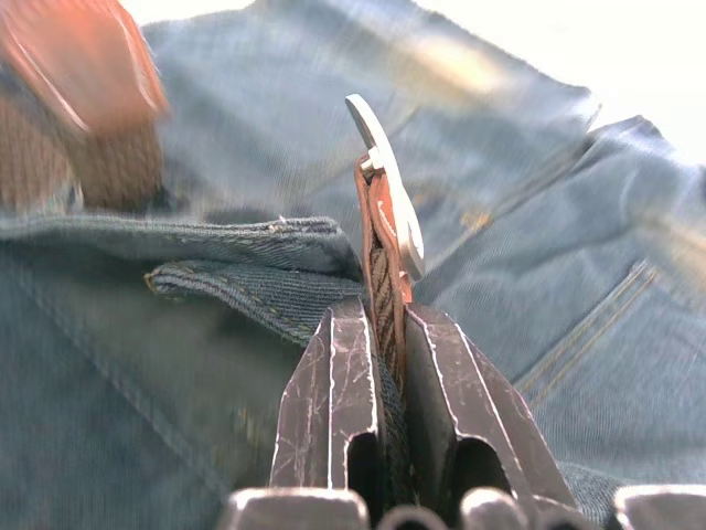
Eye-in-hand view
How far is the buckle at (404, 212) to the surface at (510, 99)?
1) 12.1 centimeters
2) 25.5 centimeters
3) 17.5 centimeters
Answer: 2) 25.5 centimeters
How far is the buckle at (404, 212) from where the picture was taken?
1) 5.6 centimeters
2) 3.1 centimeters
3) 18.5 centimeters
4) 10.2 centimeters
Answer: 4) 10.2 centimeters
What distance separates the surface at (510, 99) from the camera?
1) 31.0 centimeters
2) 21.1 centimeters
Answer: 1) 31.0 centimeters
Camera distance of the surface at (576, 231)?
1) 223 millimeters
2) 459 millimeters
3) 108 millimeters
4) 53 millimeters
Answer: 1) 223 millimeters
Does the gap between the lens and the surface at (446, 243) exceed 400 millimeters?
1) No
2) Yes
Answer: 1) No
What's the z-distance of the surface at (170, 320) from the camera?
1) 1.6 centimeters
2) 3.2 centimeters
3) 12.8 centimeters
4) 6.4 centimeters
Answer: 3) 12.8 centimeters
